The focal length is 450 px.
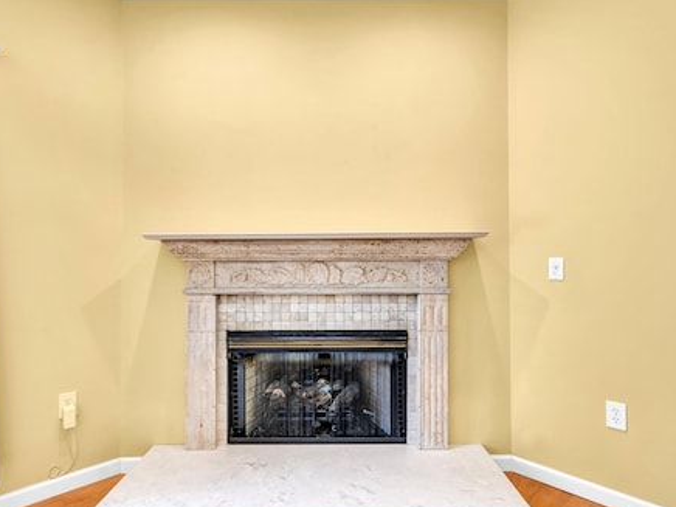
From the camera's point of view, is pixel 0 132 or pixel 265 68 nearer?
pixel 0 132

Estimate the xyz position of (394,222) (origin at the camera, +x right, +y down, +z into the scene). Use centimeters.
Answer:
(31, -17, 248)

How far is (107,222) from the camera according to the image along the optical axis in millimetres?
2426

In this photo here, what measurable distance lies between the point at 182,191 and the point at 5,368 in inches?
46.7

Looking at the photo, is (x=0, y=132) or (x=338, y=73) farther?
(x=338, y=73)

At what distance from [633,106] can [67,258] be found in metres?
2.82

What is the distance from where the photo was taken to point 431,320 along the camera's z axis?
243 centimetres

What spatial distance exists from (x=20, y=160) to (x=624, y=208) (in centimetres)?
285

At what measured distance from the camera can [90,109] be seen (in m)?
2.36

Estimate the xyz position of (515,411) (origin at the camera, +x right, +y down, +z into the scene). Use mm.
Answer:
(970, 864, 2480)

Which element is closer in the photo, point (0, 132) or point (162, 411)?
point (0, 132)

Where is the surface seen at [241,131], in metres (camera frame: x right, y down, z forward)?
(-0.54, -0.68, 2.49)

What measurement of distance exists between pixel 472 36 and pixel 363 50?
0.60 meters

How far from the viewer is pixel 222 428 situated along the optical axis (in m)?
2.44

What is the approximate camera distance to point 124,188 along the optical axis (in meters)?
2.48

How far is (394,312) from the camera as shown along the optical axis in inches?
97.9

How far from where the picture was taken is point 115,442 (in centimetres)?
245

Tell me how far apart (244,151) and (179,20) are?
2.64ft

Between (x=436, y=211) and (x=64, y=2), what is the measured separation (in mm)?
2209

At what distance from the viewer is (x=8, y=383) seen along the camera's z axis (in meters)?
2.09

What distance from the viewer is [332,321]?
248 centimetres
